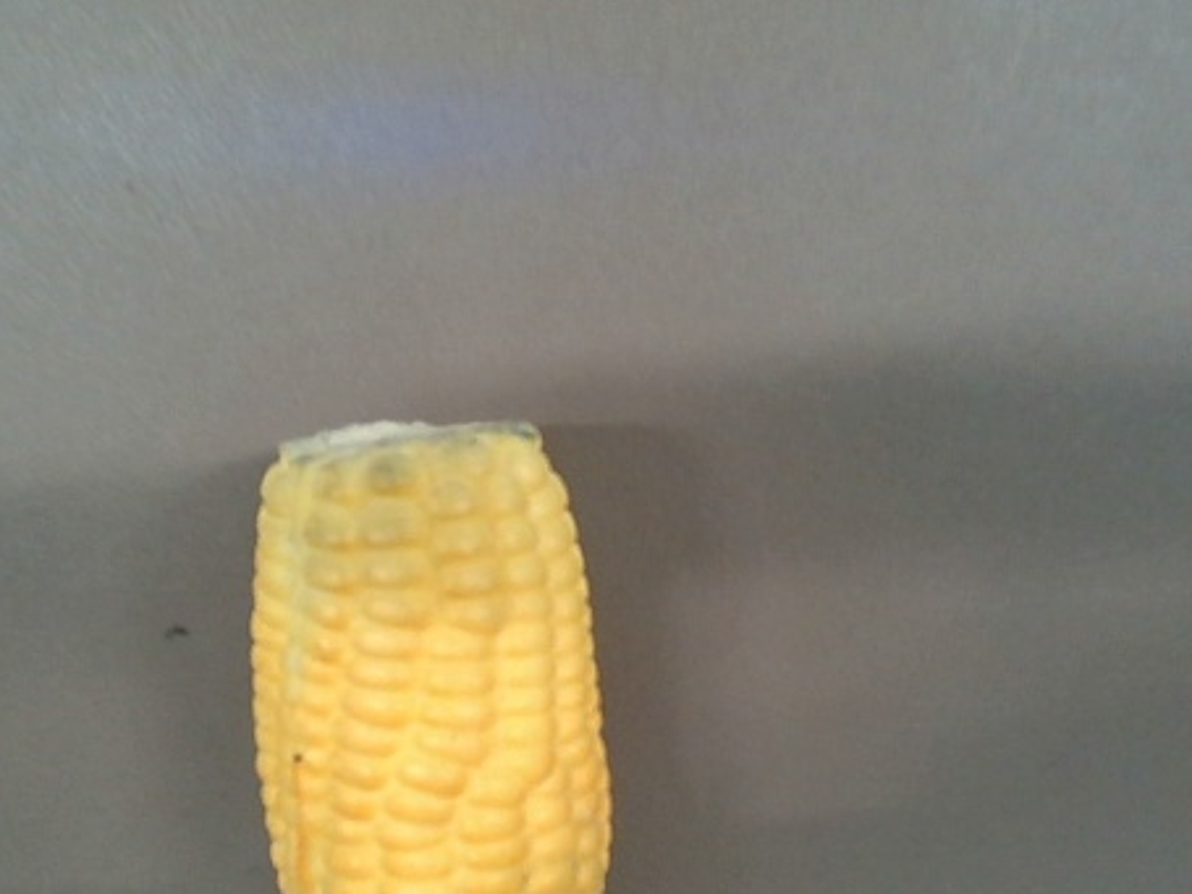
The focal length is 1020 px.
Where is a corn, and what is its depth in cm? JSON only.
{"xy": [425, 667], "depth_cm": 11.5}
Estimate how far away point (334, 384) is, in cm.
15.3
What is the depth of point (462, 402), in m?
0.153
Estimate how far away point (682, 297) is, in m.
0.149
